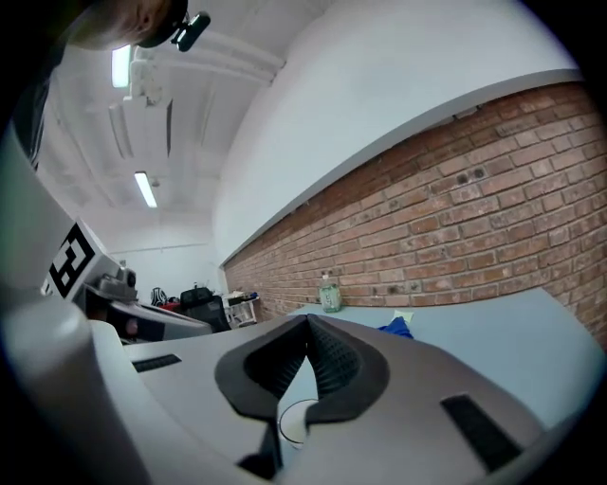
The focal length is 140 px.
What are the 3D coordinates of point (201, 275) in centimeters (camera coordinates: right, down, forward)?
(-287.9, 91.0, 344.2)

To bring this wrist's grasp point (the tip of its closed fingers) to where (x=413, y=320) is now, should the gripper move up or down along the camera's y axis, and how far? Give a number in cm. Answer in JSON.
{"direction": "down", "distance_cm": 23.9}

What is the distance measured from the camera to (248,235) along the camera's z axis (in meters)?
1.52

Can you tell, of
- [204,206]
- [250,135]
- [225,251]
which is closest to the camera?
[250,135]

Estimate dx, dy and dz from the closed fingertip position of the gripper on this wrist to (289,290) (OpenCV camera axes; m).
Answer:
(-0.130, 0.379, 1.145)

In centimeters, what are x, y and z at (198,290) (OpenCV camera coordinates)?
(-116.0, 52.3, 131.5)

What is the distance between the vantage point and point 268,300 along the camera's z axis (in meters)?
1.64

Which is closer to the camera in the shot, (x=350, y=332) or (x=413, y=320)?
(x=350, y=332)

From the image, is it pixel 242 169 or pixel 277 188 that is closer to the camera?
pixel 277 188

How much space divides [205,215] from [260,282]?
3530 millimetres

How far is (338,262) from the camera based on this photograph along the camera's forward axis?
0.82 m

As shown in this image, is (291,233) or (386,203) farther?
(291,233)

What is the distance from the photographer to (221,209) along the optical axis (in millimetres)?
2689

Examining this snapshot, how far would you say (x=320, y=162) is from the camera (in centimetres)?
67.1

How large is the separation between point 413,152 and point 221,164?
319.9cm

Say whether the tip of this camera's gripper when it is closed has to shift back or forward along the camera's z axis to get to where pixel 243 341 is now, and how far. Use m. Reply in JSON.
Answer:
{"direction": "back", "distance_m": 0.041}

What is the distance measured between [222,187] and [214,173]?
50.0cm

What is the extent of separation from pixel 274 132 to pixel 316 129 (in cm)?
52.8

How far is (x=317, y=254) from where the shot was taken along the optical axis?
0.94 m

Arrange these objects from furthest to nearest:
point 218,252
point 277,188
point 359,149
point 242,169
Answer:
point 218,252, point 242,169, point 277,188, point 359,149

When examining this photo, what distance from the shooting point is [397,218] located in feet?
1.82

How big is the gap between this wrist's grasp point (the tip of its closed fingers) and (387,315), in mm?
618

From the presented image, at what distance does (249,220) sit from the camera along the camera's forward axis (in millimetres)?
1447

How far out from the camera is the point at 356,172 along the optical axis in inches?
26.66

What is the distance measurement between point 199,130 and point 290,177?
2199 millimetres

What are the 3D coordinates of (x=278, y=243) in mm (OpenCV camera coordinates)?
(-249, 13, 1330)

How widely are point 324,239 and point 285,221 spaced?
448mm
